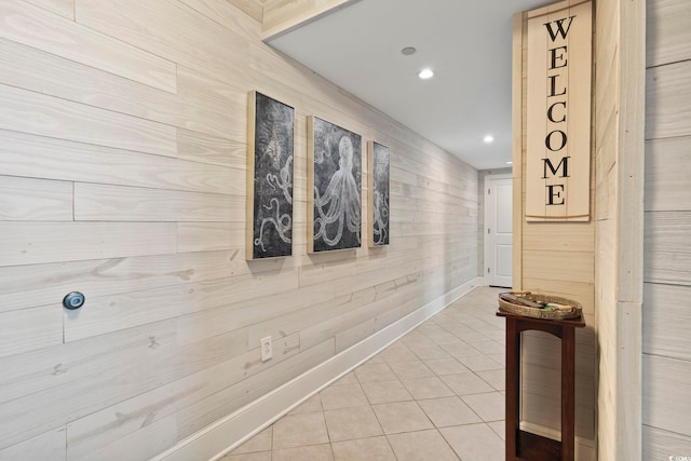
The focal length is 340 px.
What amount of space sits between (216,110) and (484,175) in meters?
5.82

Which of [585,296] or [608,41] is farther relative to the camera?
[585,296]

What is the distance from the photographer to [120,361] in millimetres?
1335

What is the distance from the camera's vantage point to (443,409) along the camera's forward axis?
2.15 meters

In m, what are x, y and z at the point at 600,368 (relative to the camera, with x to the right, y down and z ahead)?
(0.94, 0.51, 1.26)

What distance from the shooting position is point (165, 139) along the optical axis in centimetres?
149

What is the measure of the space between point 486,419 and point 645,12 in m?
2.08

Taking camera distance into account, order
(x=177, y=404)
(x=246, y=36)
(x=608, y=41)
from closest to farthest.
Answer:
(x=608, y=41) < (x=177, y=404) < (x=246, y=36)

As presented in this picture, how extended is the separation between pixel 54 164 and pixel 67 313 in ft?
1.70

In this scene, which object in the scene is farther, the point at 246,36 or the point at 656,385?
the point at 246,36

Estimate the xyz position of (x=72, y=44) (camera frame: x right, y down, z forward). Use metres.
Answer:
(-0.97, -0.66, 1.21)

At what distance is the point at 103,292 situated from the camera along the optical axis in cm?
128

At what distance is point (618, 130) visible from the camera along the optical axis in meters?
0.74

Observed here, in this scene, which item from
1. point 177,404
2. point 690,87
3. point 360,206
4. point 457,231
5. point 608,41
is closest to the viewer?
point 690,87

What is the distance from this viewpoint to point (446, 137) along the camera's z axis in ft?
13.4

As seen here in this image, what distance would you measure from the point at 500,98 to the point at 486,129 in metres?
0.93

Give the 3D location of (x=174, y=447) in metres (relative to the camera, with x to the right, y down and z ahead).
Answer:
(-0.76, 0.96, 1.51)

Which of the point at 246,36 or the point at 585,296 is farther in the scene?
the point at 246,36

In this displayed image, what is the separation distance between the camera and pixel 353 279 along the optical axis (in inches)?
109

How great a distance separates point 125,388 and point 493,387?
89.5 inches

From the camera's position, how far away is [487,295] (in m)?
5.58

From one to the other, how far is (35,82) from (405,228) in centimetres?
301

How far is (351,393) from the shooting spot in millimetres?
2344
